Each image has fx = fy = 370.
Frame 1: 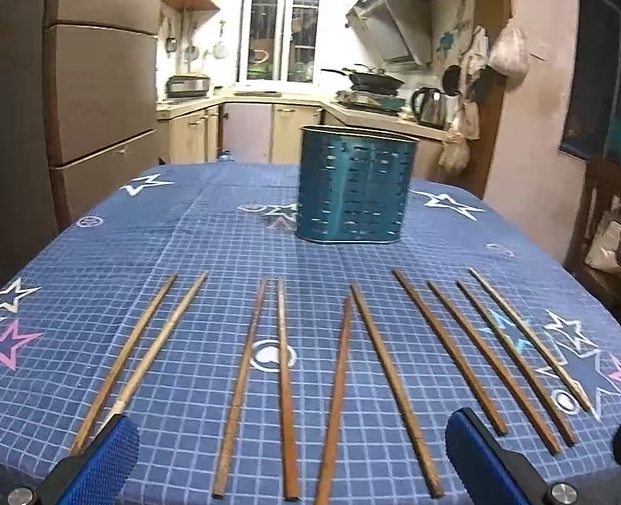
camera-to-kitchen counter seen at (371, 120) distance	1618mm
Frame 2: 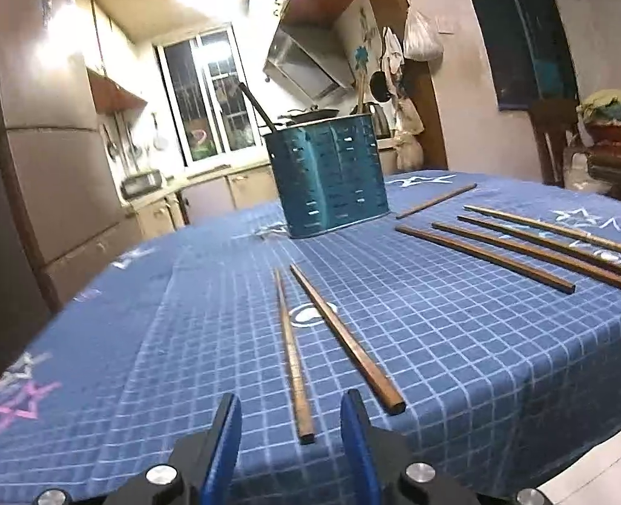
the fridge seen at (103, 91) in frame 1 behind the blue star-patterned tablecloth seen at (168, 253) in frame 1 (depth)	396mm
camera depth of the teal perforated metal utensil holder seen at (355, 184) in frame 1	446mm
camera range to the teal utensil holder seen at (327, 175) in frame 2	459mm
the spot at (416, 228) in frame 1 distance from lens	554mm
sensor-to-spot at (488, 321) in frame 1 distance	337mm
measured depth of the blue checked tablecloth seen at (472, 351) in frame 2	173mm
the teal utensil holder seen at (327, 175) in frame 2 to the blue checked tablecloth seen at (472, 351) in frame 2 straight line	326mm
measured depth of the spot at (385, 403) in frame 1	237mm
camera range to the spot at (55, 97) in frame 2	828mm
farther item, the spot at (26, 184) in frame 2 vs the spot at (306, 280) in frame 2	the spot at (26, 184) in frame 2
